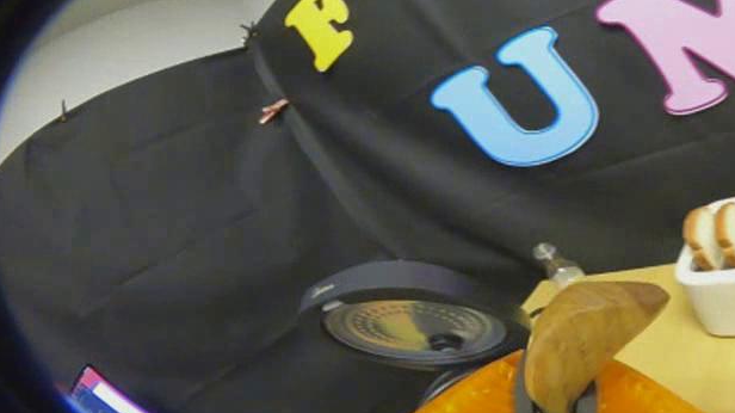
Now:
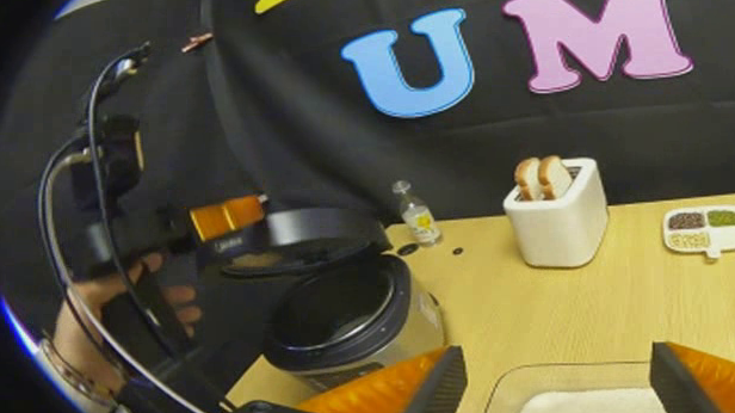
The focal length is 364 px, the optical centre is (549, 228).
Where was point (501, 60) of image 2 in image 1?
[621, 80]
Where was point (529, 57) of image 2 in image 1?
[654, 72]
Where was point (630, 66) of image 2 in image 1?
out of view
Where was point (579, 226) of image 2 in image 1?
out of view
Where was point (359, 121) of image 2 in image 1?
[479, 175]
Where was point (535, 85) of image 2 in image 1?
[672, 105]
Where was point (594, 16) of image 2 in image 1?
[712, 8]
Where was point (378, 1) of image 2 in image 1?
[447, 35]
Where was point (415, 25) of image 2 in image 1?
[503, 55]
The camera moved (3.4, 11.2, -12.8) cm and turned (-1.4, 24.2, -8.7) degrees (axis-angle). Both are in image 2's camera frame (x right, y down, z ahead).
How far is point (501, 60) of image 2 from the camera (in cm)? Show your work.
Same point in image 1: (621, 80)
Lens distortion: too large to triangulate
Depth ~ 67.4 cm
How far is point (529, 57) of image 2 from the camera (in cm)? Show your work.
Same point in image 1: (654, 72)
Lens distortion: too large to triangulate
Depth ~ 66.4 cm
